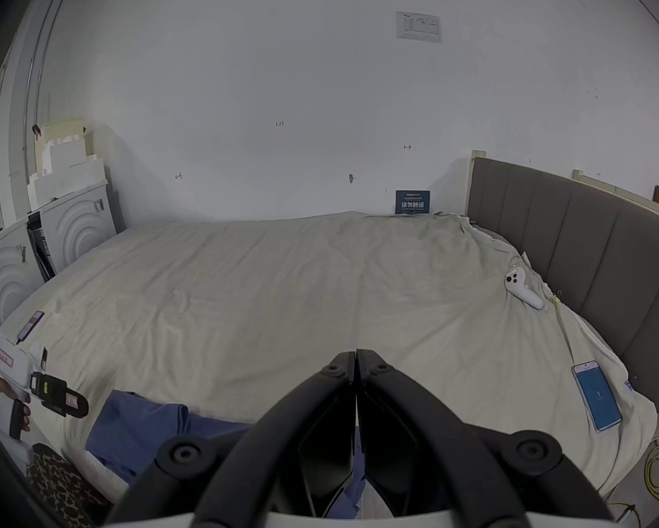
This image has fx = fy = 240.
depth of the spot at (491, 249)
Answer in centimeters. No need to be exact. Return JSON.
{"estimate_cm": 67}

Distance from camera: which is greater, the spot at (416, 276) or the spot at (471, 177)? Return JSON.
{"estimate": "spot at (471, 177)"}

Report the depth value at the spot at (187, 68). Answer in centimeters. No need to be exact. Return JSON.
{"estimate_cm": 87}

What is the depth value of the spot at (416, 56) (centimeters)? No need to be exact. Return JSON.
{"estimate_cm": 79}

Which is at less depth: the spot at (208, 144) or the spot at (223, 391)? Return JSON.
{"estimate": "spot at (223, 391)"}

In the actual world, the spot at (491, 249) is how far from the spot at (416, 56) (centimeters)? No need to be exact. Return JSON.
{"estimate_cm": 94}

